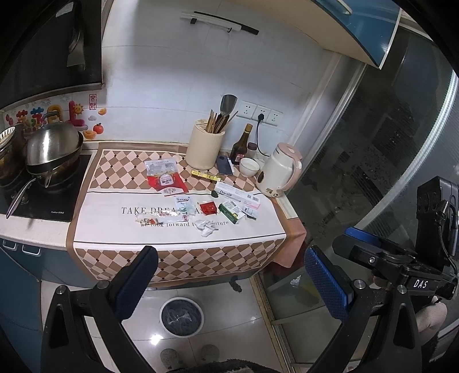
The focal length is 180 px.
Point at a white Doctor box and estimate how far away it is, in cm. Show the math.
Position in the image: (237, 195)
Opposite edges: (215, 185), (259, 204)
Size in pixels = √((259 - 215)² + (204 - 185)²) = 48 px
Physical size ≈ 21.1 cm
Distance from the camera = focal length · physical size / size in pixels = 180 · 21.1 / 48 = 79.1 cm
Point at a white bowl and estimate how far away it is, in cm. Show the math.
Position in the image: (248, 166)
Opposite edges: (239, 163), (257, 172)
Size in pixels = √((257 - 239)² + (172 - 163)²) = 20 px
Physical size ≈ 10.5 cm
Distance from the camera = focal length · physical size / size in pixels = 180 · 10.5 / 20 = 94.5 cm
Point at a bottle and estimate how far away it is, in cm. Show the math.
Position in the image: (240, 149)
Opposite edges: (232, 163), (252, 124)
Size in pixels = √((252 - 232)² + (163 - 124)²) = 44 px
Physical size ≈ 23.7 cm
Distance from the camera = focal length · physical size / size in pixels = 180 · 23.7 / 44 = 97.0 cm
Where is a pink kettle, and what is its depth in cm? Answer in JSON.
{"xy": [277, 172], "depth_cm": 77.5}
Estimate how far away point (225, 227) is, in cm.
65.9
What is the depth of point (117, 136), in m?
0.732
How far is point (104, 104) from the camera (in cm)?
58.6
